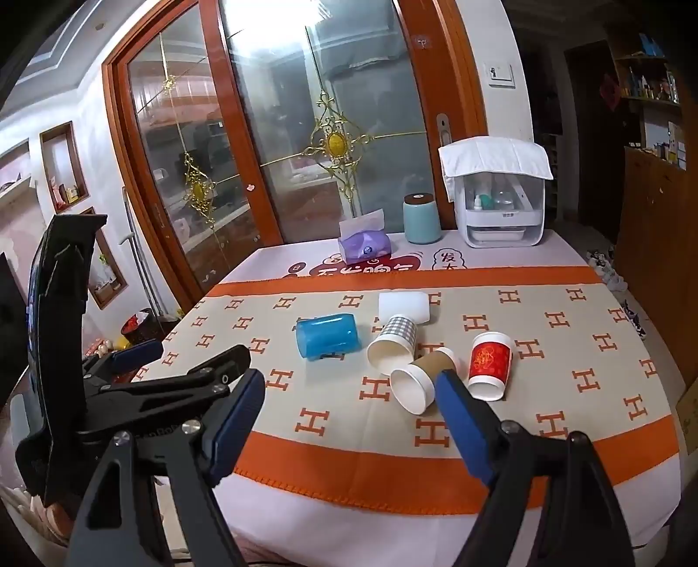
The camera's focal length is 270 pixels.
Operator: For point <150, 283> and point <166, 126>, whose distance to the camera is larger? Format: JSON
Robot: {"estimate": "point <150, 283>"}
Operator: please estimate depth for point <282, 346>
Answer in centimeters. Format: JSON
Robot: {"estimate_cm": 51.8}
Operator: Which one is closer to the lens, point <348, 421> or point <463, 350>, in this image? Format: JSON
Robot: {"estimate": "point <348, 421>"}
